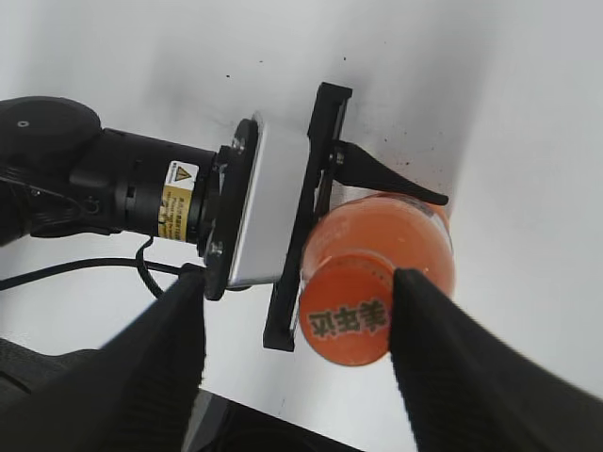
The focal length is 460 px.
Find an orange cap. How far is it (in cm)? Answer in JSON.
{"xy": [346, 301], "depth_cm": 12.8}
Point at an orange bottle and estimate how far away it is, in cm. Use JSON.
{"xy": [378, 234], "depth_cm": 16.5}
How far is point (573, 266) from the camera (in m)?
0.333
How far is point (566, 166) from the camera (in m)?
0.331
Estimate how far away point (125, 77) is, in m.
0.412
